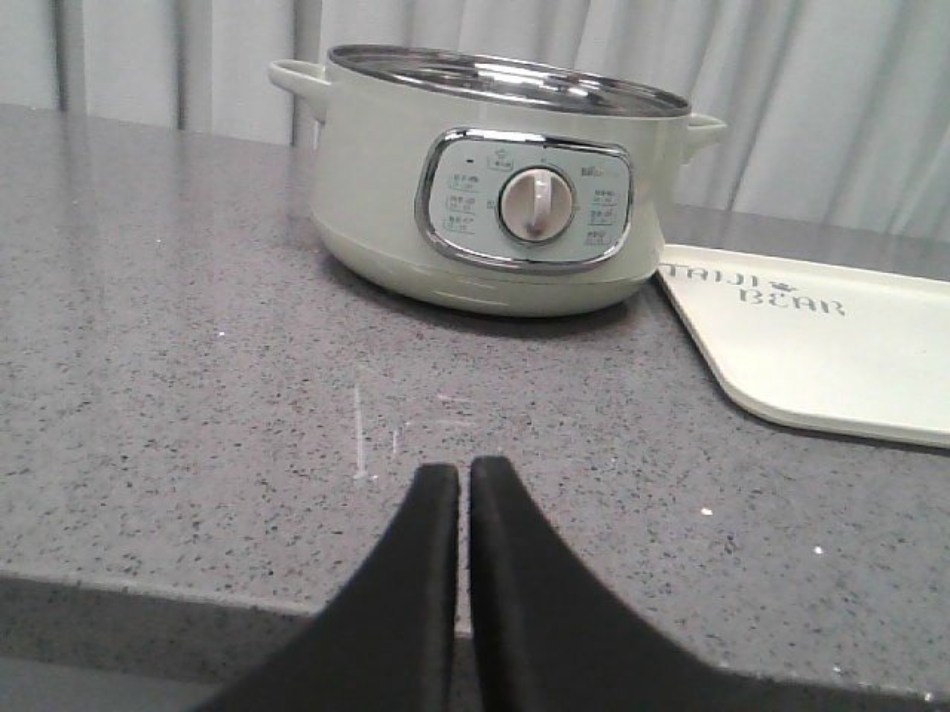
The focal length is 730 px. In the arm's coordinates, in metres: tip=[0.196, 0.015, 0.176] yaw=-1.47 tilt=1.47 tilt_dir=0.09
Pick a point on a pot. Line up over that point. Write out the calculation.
Pot: at (486, 184)
Spot straight below the gripper: below the picture
Error right in the picture ≈ 0.024 m
Error up in the picture ≈ 0.288 m
Picture right, in the arm's axes = (cos(yaw), sin(yaw)) = (cos(-1.47), sin(-1.47)) = (0.101, -0.995)
Picture up, in the arm's axes = (-sin(yaw), cos(yaw)) = (0.995, 0.101)
Move = error right × picture right + error up × picture up = 0.024 × (0.101, -0.995) + 0.288 × (0.995, 0.101) = (0.289, 0.005) m
Target = tip + move = (0.196, 0.015) + (0.289, 0.005) = (0.485, 0.020) m
Length of the move = √(0.289² + 0.005²) = 0.289 m
Lined up before moving (within 0.02 m)? 0.289 ≥ 0.02, so no
